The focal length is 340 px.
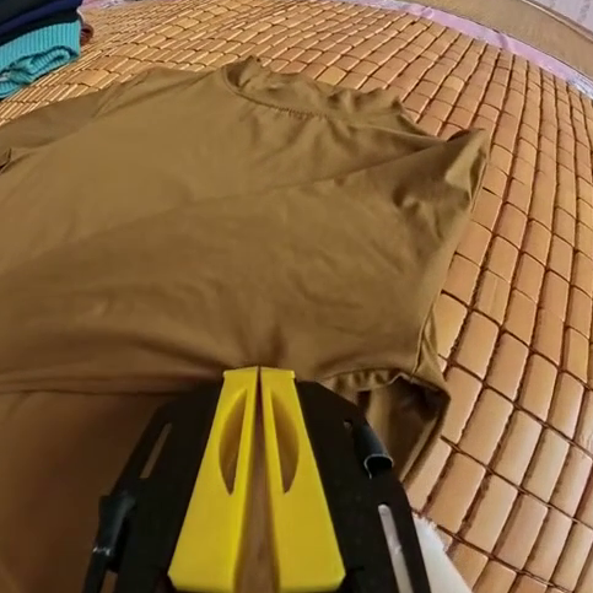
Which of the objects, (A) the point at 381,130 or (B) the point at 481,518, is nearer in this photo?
(B) the point at 481,518

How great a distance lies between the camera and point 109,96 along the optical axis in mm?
340

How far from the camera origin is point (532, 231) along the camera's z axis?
0.744 ft

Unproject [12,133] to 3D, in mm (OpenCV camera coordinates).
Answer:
(-346, -232, 328)

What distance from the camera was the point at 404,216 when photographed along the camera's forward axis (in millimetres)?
219

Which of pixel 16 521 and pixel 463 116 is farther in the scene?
pixel 463 116

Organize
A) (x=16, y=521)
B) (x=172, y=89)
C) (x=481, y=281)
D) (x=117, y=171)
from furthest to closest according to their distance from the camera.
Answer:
(x=172, y=89) > (x=117, y=171) > (x=481, y=281) > (x=16, y=521)

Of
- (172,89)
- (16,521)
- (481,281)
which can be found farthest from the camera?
(172,89)

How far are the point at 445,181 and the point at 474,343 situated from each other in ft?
0.351

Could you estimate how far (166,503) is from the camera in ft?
0.197

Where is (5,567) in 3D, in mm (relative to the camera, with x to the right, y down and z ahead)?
(-164, 144, 106)

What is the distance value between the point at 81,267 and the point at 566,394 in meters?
0.313

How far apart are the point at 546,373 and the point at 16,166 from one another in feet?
1.608

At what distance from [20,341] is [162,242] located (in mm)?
113

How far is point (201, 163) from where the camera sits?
263mm

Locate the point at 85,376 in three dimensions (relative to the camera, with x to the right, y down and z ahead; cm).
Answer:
(-11.5, 4.0, 16.2)

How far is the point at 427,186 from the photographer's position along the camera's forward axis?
0.729 ft

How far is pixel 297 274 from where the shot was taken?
0.626ft

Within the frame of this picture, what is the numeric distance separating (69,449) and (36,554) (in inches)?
2.54

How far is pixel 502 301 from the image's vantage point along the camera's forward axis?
0.194 m

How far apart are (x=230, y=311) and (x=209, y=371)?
1.30 inches

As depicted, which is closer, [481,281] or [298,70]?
[481,281]

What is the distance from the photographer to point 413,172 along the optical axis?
229mm
